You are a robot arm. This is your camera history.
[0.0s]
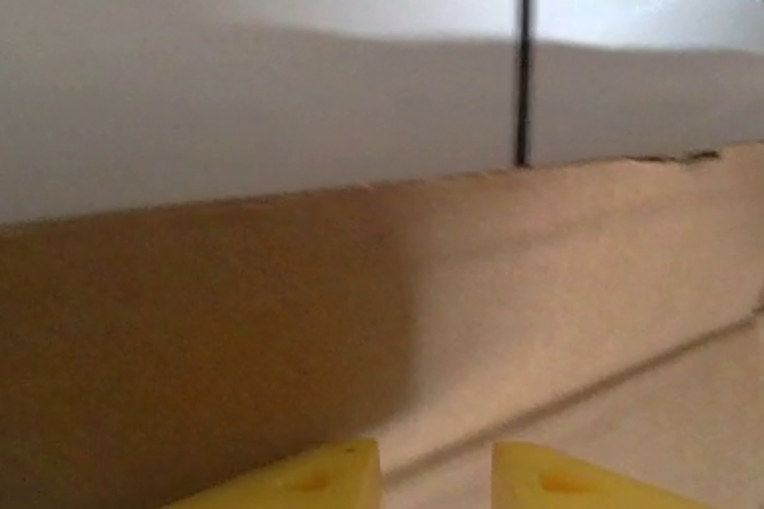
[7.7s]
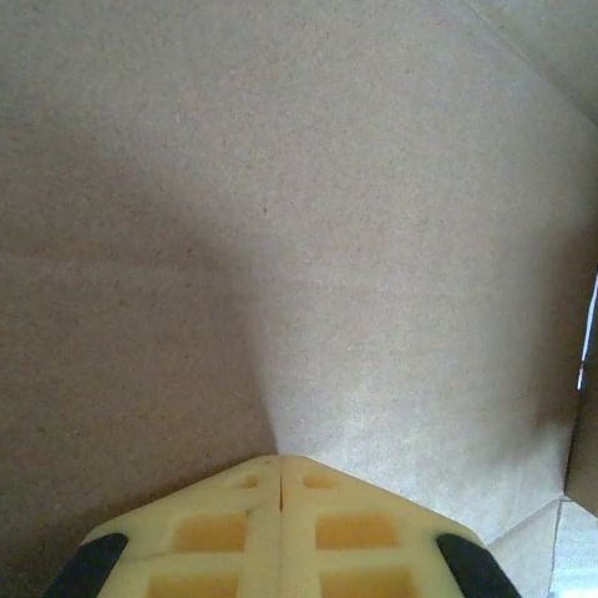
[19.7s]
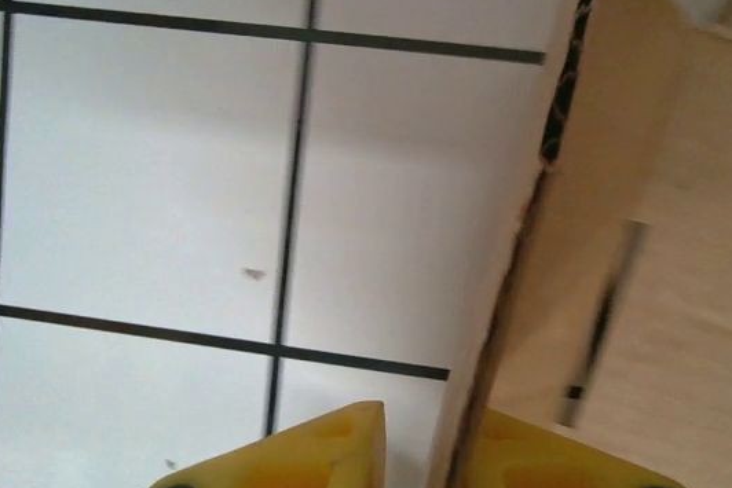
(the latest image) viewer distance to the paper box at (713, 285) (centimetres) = 16.1
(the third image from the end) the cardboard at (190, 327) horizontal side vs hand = left
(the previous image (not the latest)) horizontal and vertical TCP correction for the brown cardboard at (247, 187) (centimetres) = left: 0.5 and up: 5.3
